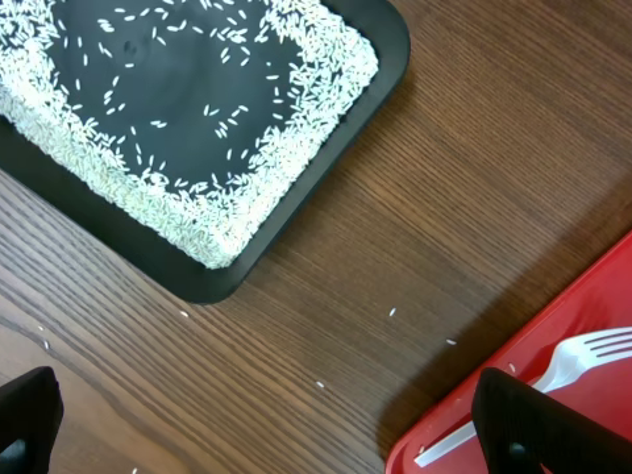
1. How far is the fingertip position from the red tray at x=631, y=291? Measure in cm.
27.3
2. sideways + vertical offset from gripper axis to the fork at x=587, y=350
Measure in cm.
right 20.0, then down 10.9
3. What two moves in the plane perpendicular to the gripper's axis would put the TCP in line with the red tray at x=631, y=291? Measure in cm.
right 22.0, then down 7.0
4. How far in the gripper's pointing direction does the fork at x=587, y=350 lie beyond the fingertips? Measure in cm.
13.8
